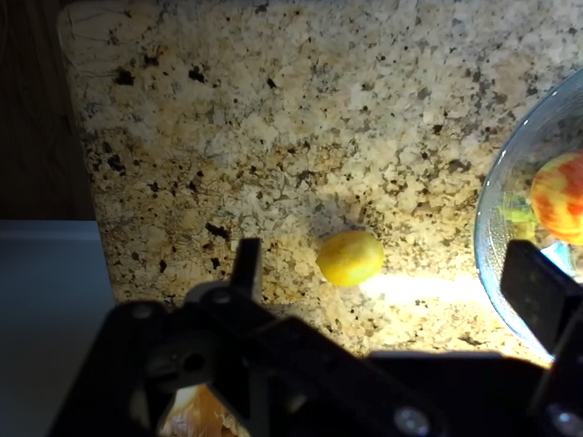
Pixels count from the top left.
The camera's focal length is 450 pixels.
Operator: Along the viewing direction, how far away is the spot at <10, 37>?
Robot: Roughly 1464 mm
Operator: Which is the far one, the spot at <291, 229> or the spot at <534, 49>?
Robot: The spot at <291, 229>
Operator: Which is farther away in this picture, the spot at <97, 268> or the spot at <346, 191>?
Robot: The spot at <97, 268>
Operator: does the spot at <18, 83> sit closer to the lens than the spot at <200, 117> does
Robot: No
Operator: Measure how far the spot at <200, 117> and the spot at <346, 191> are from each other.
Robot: Roughly 172 mm
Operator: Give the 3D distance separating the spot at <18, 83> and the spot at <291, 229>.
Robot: Roughly 1449 mm
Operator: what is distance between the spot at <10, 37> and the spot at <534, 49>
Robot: Roughly 1613 mm
